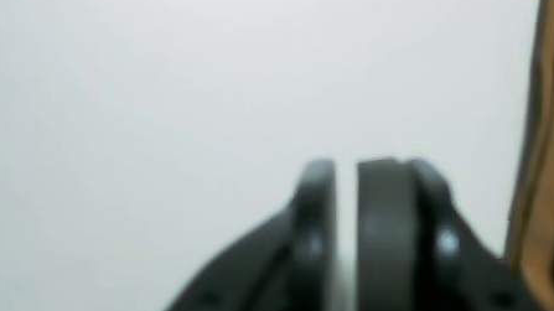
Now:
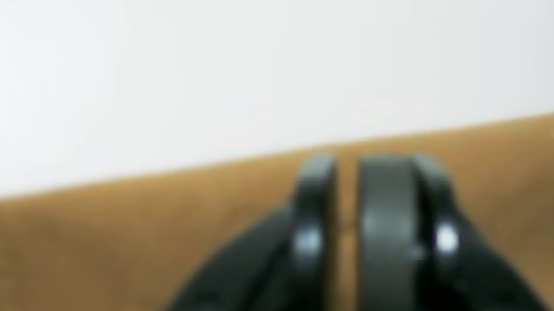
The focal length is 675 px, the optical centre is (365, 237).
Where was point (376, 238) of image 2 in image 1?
moved
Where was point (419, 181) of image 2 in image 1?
on the gripper
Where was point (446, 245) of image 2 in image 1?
on the gripper
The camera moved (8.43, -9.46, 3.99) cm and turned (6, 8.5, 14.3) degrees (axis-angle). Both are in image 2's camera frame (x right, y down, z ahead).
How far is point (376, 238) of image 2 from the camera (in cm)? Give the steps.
Match in image 1: it moved, so can't triangulate
Estimated depth ≈ 9.9 cm
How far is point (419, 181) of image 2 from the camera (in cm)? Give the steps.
Match in image 1: it moves with the camera, so can't triangulate
Estimated depth ≈ 10.8 cm
